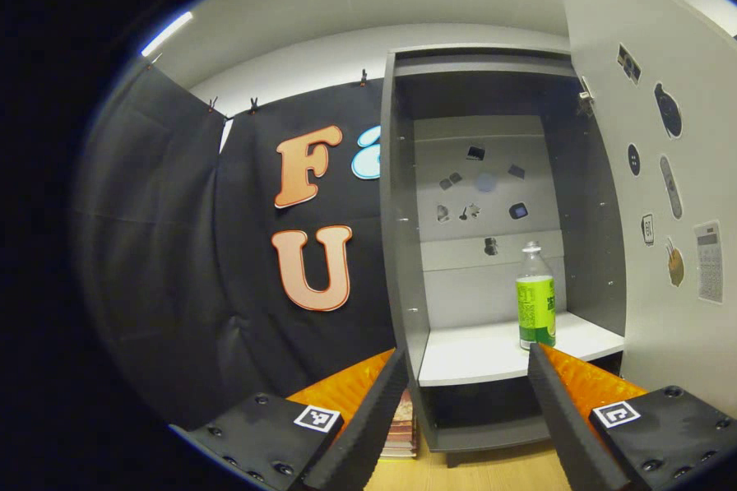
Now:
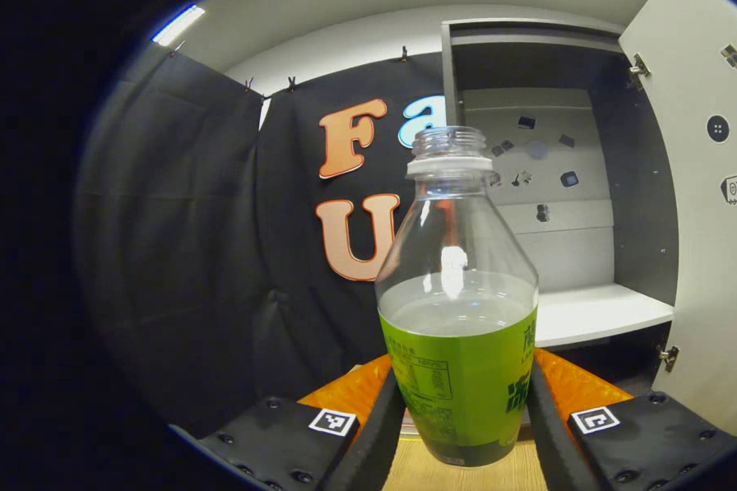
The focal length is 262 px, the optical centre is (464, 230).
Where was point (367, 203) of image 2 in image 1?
[320, 235]
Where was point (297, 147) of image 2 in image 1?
[255, 174]
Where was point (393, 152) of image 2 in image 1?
[346, 182]
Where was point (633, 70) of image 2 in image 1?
[583, 95]
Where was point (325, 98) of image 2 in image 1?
[284, 122]
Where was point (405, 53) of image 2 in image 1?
[364, 77]
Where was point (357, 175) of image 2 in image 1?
[311, 205]
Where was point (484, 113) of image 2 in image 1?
[432, 145]
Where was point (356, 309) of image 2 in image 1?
[315, 337]
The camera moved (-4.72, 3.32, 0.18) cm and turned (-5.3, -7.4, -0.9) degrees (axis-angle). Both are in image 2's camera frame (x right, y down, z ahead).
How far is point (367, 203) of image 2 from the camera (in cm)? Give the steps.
Same point in image 1: (320, 235)
Lens distortion: too large to triangulate
Depth ≈ 79.4 cm
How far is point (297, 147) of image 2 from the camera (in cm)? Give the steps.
Same point in image 1: (255, 174)
Lens distortion: too large to triangulate
Depth ≈ 82.8 cm
